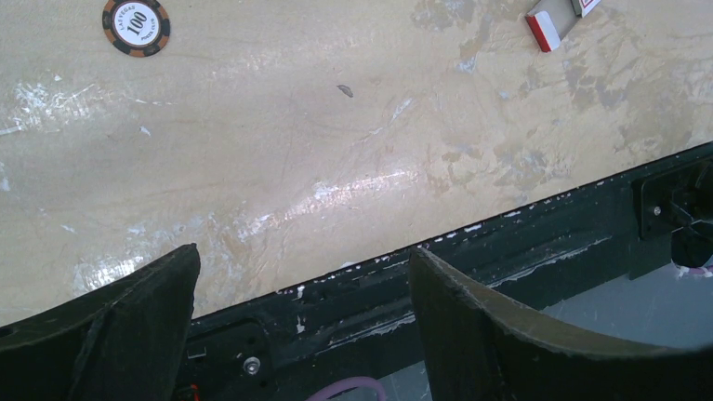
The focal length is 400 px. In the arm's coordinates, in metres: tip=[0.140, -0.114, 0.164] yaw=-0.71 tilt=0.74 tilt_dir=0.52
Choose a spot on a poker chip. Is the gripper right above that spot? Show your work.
Poker chip: at (137, 25)
Spot straight below the gripper: (248, 188)
Error right in the picture ≈ -0.070 m
Error up in the picture ≈ 0.109 m
Picture right, in the arm's axes = (cos(yaw), sin(yaw)) = (cos(-0.71), sin(-0.71)) = (0.758, -0.652)
Picture up, in the arm's axes = (-sin(yaw), cos(yaw)) = (0.652, 0.758)
Move = error right · picture right + error up · picture up = -0.070 · (0.758, -0.652) + 0.109 · (0.652, 0.758) = (0.018, 0.128) m
Target = tip + move = (0.140, -0.114) + (0.018, 0.128) = (0.158, 0.014) m
Length of the move = √(0.018² + 0.128²) = 0.129 m
Lined up (within 0.02 m)? 0.129 ≥ 0.02, so no
